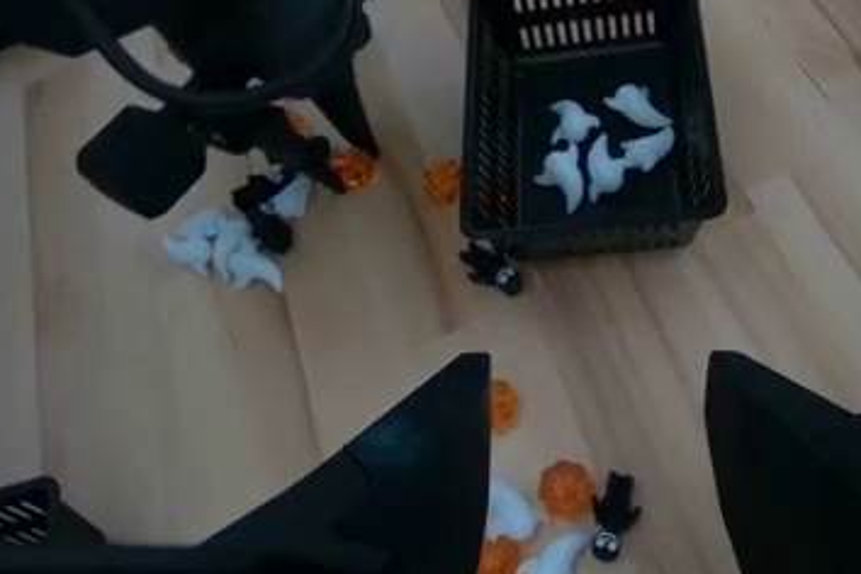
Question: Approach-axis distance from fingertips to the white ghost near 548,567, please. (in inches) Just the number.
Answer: 6.0

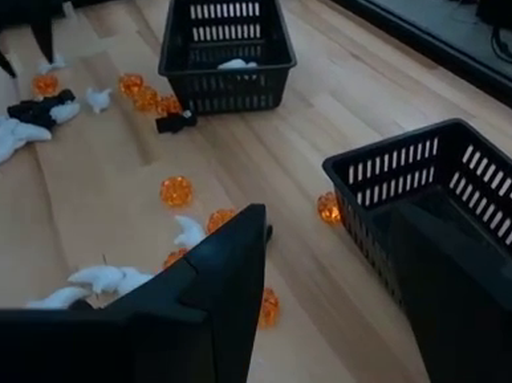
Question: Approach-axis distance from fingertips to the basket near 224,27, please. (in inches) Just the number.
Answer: 14.4

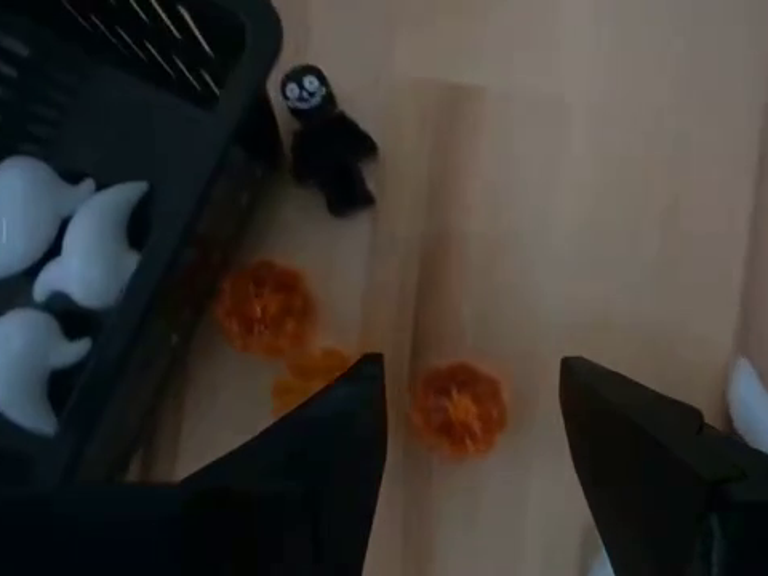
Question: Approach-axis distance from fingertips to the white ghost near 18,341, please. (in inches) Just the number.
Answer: 0.4

